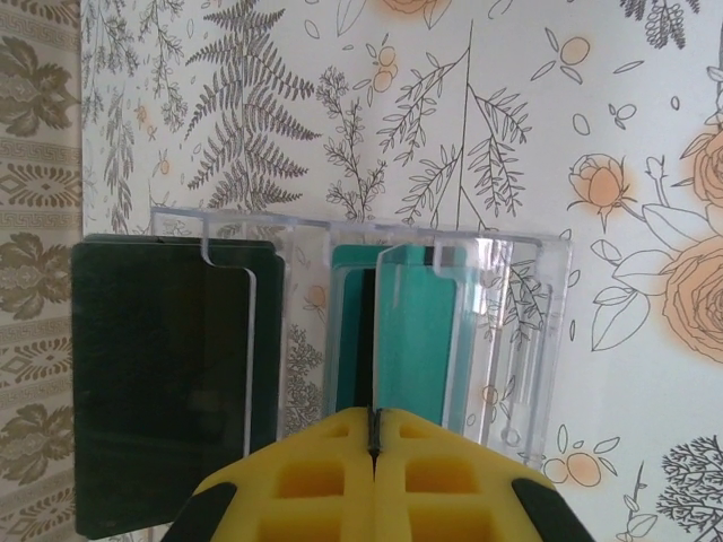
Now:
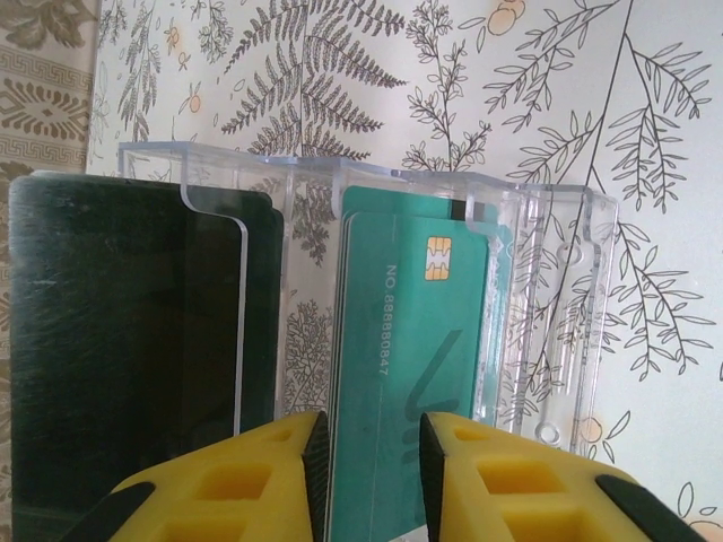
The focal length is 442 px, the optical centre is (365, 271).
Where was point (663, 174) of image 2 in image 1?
[509, 187]
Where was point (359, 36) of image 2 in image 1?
[282, 101]
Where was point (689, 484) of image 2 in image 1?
[563, 426]
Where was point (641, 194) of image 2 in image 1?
[497, 204]
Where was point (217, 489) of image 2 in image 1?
on the gripper
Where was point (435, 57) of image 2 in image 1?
[339, 112]
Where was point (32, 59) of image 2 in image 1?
[29, 144]
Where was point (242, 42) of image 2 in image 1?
[195, 113]
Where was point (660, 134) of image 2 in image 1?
[503, 157]
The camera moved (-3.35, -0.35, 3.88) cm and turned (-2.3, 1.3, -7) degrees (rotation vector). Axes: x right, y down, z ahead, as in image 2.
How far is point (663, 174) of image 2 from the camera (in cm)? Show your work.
In image 1: (509, 187)
Lens distortion: small
With the camera's turn undone = (509, 187) rotated by (2.3, -1.3, 7) degrees = (509, 187)
Parallax in x = 509 - 663 = -154 px
Pixels from centre = 509 - 365 = 144 px
Depth = (focal length * move right - pixels from centre * move ahead) / parallax = (442 * (-3.35) - 144 * 3.88) / (-154) = (-1480.7 - 558.72) / (-154) = -2039.42 / (-154) = 13.2 cm
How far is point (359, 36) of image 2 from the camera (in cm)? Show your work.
In image 1: (282, 101)
Lens distortion: small
With the camera's turn undone = (282, 101) rotated by (2.3, -1.3, 7) degrees = (293, 70)
Parallax in x = 293 - 359 = -66 px
Pixels from centre = 293 - 365 = -72 px
Depth = (focal length * move right - pixels from centre * move ahead) / parallax = (442 * (-3.35) - (-72) * 3.88) / (-66) = (-1480.7 - (-279.36)) / (-66) = -1201.34 / (-66) = 18.2 cm
